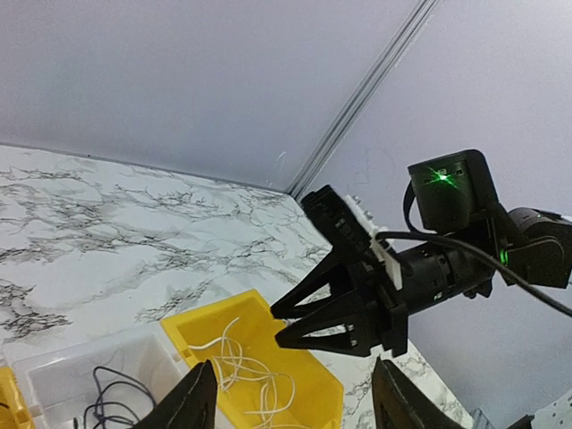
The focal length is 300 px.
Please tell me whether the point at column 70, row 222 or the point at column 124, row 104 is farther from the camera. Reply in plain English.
Comparing how far the point at column 70, row 222 and the point at column 124, row 104 are from the camera, the farther is the point at column 124, row 104.

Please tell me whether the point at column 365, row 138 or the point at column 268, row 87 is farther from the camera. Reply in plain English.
Comparing how far the point at column 365, row 138 and the point at column 268, row 87 are from the camera, the farther is the point at column 365, row 138.

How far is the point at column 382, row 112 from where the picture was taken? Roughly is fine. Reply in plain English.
The point at column 382, row 112 is at a depth of 27 inches.

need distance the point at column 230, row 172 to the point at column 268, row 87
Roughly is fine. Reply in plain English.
Measured point to point, the point at column 230, row 172 and the point at column 268, row 87 are 9 inches apart.

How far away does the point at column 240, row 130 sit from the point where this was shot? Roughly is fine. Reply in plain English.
The camera is separated from the point at column 240, row 130 by 24 inches.

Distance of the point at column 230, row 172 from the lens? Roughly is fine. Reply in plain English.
From the viewpoint of this photo, the point at column 230, row 172 is 27 inches away.

